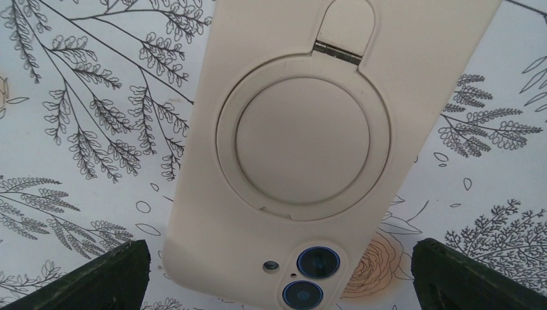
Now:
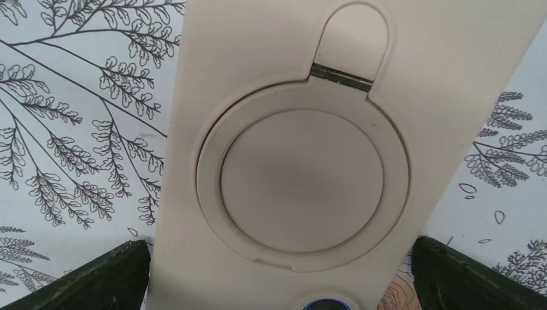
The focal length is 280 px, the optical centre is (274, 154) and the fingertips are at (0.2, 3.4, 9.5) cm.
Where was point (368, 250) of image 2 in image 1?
[355, 203]
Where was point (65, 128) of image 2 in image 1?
[106, 91]
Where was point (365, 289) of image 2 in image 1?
[351, 239]
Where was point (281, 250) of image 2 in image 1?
[283, 200]
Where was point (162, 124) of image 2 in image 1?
[188, 91]
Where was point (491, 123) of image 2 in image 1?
[459, 101]
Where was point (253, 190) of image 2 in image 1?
[263, 146]
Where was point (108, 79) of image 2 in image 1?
[146, 51]
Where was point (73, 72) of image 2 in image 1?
[118, 44]
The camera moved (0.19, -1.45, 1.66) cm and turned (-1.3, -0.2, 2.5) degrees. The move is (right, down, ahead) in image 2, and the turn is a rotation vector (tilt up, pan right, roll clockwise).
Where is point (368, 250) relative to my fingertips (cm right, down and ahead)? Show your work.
In image 1: (355, 203)
Lens distortion: small
Without the rotation = (355, 203) rotated by (1.3, 0.2, -2.5) degrees = (358, 193)
Shift in y = 193 - 250 = -57 px
Pixels from centre = 193 - 154 = 39 px
Depth = (focal length · move down - pixels from centre · move ahead) / shift = (280 · (-1.45) - 39 · 1.66) / (-57) = (-406 - 64.74) / (-57) = -470.74 / (-57) = 8.3 cm
Right of the camera = (x - centre x) · depth / focal length = (368 - 274) · 8.3 / 280 = 2.8 cm
Down from the camera = (y - centre y) · depth / focal length = (250 - 154) · 8.3 / 280 = 2.8 cm
Offset = (right, down, depth) - fingertips = (2.8, 2.8, 8.3) - (0.2, 3.4, 9.5) = (2.6, -0.6, -1.2) cm
Between the fingers? maybe
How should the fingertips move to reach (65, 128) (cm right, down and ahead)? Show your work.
In image 1: (106, 91)
Lens distortion: small
Without the rotation = (106, 91) rotated by (1.3, 0.2, -2.5) degrees = (104, 92)
Shift in x = 104 - 65 = 39 px
Pixels from centre = 104 - 274 = -170 px
Depth = (focal length · move right - pixels from centre · move ahead) / shift = (280 · 0.19 - (-170) · 1.66) / 39 = (53.2 - (-282.2)) / 39 = 335.4 / 39 = 8.6 cm
Right of the camera = (x - centre x) · depth / focal length = (65 - 274) · 8.6 / 280 = -6.4 cm
Down from the camera = (y - centre y) · depth / focal length = (128 - 154) · 8.6 / 280 = -0.8 cm
Offset = (right, down, depth) - fingertips = (-6.4, -0.8, 8.6) - (0.2, 3.4, 9.5) = (-6.6, -4.2, -0.9) cm
Between the fingers? no
